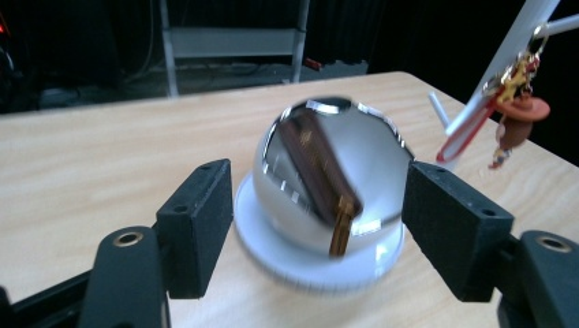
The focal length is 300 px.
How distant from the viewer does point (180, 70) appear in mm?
2015

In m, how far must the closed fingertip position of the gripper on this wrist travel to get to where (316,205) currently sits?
0.079

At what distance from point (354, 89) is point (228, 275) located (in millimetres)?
432

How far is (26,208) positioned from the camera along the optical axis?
10.57 inches

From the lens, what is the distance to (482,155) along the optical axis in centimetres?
43.7

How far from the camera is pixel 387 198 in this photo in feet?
0.758

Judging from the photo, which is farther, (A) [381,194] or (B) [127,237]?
(A) [381,194]

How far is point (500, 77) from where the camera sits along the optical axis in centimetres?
23.9

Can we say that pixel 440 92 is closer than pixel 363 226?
No

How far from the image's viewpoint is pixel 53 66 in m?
1.542

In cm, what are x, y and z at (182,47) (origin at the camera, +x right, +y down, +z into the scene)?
(-56.8, -61.9, 156.0)

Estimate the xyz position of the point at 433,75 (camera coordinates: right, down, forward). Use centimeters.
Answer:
(65.9, -40.6, 135.3)

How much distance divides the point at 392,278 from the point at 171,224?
24.3 centimetres

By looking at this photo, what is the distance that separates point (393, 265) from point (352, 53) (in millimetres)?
2425

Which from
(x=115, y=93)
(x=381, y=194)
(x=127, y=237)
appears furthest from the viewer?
(x=115, y=93)

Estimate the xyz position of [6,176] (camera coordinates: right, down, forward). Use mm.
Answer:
(-282, 13, 293)

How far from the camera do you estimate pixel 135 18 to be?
5.291 ft

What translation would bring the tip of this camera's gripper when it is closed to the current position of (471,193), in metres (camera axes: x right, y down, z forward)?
(0.038, 0.000, -0.036)

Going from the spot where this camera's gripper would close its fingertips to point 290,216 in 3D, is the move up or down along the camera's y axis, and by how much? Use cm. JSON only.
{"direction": "down", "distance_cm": 3.0}

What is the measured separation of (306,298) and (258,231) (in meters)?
0.069

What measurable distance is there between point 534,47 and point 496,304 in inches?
8.48

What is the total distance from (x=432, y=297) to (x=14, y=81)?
1.841 m

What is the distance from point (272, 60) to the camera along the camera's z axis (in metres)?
2.231

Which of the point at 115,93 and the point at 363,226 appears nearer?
the point at 363,226

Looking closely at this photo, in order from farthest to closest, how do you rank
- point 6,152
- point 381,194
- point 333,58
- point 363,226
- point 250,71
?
1. point 333,58
2. point 250,71
3. point 6,152
4. point 381,194
5. point 363,226

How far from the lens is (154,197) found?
0.298 meters

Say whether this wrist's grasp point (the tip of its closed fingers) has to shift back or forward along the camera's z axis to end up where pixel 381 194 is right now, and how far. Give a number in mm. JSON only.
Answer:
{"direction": "forward", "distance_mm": 120}
